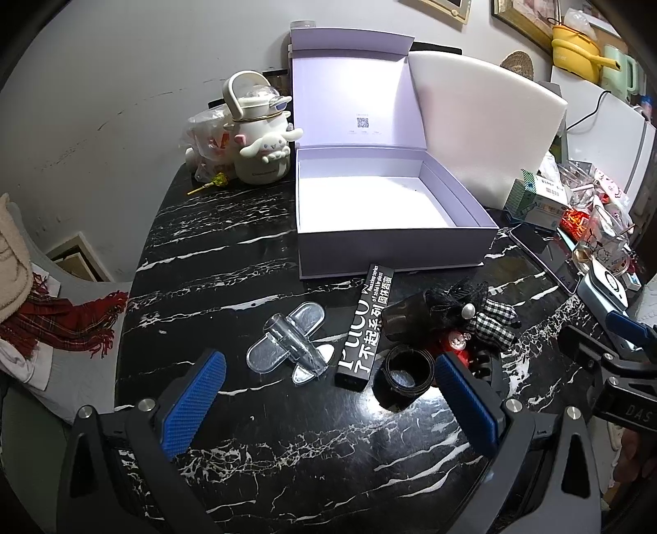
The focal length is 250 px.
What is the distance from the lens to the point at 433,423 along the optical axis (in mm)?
160

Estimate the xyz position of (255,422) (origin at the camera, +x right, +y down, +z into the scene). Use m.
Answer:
(-0.055, 0.110, 0.163)

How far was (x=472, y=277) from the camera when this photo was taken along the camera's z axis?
26.0 cm

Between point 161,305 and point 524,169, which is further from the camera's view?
point 524,169

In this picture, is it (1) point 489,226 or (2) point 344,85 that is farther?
(2) point 344,85

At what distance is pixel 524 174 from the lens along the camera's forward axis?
286 millimetres

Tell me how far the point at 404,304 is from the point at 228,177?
37.2cm

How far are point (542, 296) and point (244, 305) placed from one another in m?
0.359

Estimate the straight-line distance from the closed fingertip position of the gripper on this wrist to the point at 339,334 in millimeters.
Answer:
88

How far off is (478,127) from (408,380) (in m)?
0.378

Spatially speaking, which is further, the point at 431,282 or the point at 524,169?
the point at 524,169

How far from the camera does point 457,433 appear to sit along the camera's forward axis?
0.152 meters

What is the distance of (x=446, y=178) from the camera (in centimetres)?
32.7

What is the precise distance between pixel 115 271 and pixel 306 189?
78.9 centimetres

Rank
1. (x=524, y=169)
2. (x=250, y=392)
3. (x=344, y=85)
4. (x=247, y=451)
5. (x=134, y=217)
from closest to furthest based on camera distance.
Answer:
1. (x=247, y=451)
2. (x=250, y=392)
3. (x=524, y=169)
4. (x=344, y=85)
5. (x=134, y=217)

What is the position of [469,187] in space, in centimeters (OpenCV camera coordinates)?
(24.2, -15.4, 36.0)

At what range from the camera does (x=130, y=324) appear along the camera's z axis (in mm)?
215

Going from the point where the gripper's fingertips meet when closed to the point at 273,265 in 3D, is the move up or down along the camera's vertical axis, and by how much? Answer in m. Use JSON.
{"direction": "up", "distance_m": 0.048}

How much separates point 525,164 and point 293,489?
50.6cm

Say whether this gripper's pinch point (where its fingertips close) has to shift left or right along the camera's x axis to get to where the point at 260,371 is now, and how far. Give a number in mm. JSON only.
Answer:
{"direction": "left", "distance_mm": 49}

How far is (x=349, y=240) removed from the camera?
22.7 cm

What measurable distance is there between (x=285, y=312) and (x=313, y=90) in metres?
0.365

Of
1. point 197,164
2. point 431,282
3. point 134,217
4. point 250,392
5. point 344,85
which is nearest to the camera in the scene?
point 250,392

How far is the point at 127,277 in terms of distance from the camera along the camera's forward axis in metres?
0.702

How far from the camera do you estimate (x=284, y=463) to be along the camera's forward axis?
0.471 ft

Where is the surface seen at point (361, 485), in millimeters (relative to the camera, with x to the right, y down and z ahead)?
(24, 145, 132)

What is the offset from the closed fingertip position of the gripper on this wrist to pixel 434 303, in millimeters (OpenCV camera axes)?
(73, -17, 29)
